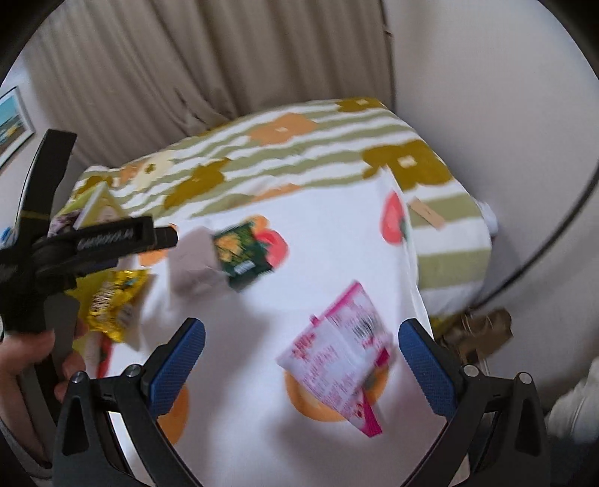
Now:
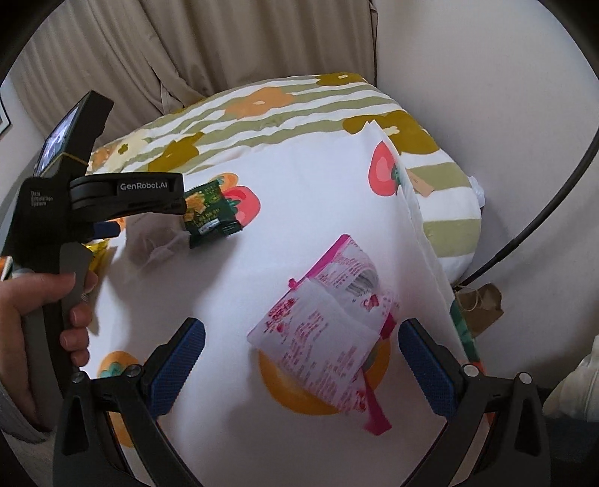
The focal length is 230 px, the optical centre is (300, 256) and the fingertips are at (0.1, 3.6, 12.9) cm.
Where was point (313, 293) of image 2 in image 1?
[329, 331]
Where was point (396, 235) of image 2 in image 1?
[398, 282]
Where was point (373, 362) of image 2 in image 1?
[372, 383]
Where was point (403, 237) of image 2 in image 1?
[402, 287]
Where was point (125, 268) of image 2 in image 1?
[168, 298]
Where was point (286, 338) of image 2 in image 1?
[307, 363]
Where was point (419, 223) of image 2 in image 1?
[414, 276]
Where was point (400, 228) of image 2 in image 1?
[401, 278]
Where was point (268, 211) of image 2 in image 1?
[295, 256]
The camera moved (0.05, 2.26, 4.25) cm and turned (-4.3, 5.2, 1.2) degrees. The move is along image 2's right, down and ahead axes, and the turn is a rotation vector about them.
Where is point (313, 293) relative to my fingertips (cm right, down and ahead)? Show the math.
Same point in image 1: (329, 331)
Lens distortion: too large to triangulate
Depth by eye ≈ 12.3 cm
Right of the camera = (x - centre x) × depth / focal length = (313 - 300) × 12.3 / 230 = 0.7 cm
Down from the camera = (y - centre y) × depth / focal length = (293 - 256) × 12.3 / 230 = 2.0 cm
From the fingertips = (right, down, depth) - fingertips = (0.7, 2.0, 12.3) - (0.1, 3.6, 12.9) = (0.6, -1.6, -0.6) cm
If I closed now, would that point be between the fingertips? maybe
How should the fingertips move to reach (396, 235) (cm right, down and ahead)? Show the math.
Same point in image 1: (398, 282)
Lens distortion: too large to triangulate
Depth by eye ≈ 15.9 cm
Right of the camera ≈ 7.1 cm
Down from the camera ≈ -1.6 cm
From the fingertips = (right, down, depth) - fingertips = (7.1, -1.6, 15.9) - (0.1, 3.6, 12.9) = (7.0, -5.2, 3.0) cm
If I closed now, would that point be between the fingertips? no
